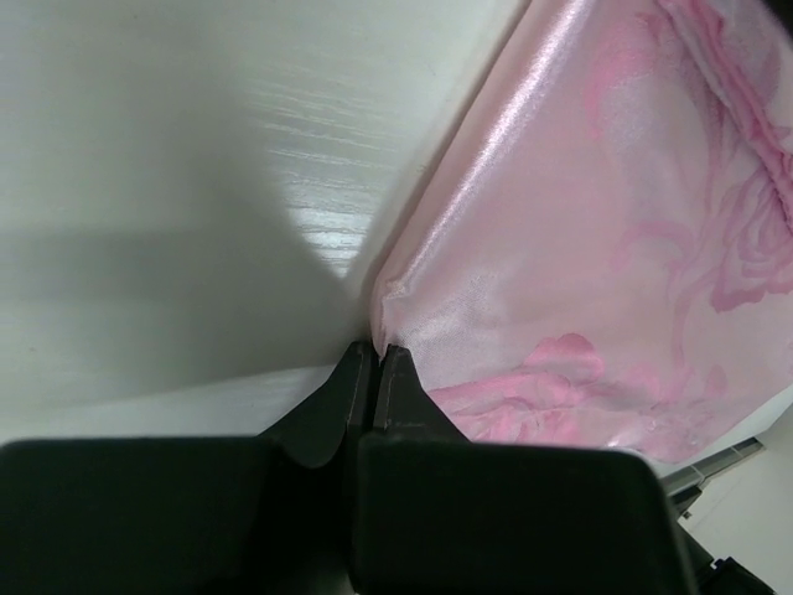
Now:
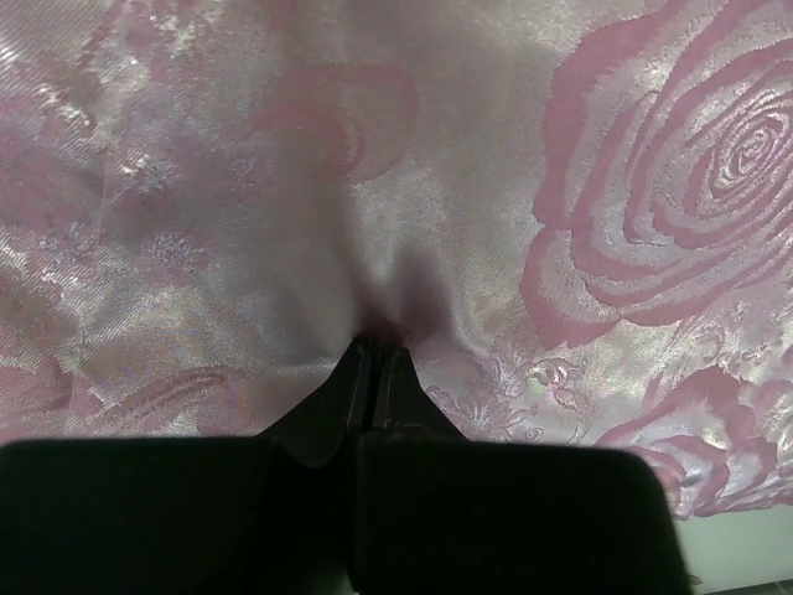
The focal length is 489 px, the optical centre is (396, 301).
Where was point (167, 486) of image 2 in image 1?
on the gripper
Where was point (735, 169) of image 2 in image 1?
out of view
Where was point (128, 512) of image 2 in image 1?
on the gripper
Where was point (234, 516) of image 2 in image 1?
on the gripper
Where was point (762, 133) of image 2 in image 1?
out of view
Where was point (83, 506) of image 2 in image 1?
on the gripper
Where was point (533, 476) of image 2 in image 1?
on the gripper
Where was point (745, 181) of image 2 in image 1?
out of view
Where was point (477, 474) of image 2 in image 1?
on the gripper
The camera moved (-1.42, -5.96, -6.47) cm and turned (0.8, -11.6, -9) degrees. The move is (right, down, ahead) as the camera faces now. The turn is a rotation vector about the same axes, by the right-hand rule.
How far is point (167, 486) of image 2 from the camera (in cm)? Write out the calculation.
In image 1: it moves with the camera, so can't triangulate
Depth by eye ≈ 3.2 cm
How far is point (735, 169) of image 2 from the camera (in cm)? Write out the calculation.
In image 1: out of view, so can't triangulate
Depth by eye ≈ 13.2 cm
